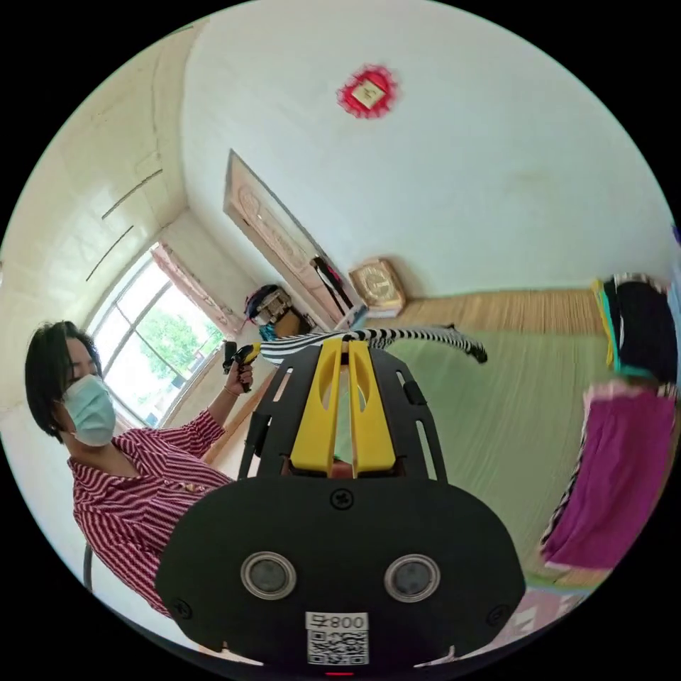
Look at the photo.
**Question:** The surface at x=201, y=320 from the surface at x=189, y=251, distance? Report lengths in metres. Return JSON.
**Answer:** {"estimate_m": 1.27}

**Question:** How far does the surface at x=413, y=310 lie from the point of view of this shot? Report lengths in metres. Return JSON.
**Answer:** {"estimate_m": 1.30}

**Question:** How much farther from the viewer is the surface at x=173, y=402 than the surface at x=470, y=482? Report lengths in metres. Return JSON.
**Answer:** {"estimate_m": 2.44}

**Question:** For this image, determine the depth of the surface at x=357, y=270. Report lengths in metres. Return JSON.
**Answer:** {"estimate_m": 1.43}

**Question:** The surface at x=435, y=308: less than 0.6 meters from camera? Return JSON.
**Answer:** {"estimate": false}

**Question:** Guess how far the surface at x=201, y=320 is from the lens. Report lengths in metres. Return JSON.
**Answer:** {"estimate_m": 3.07}

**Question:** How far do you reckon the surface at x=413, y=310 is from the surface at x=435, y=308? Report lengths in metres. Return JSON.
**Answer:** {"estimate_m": 0.18}

